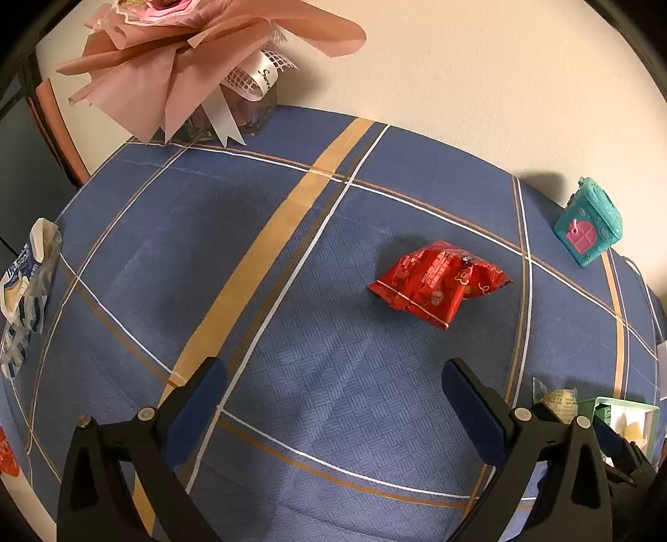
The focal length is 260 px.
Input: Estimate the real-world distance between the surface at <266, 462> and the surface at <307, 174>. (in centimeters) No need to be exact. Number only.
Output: 25
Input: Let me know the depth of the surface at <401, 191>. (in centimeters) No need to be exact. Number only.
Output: 24
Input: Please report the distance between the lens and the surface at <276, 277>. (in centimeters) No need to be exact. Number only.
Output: 19
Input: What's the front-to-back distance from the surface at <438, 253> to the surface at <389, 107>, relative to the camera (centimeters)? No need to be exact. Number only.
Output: 13
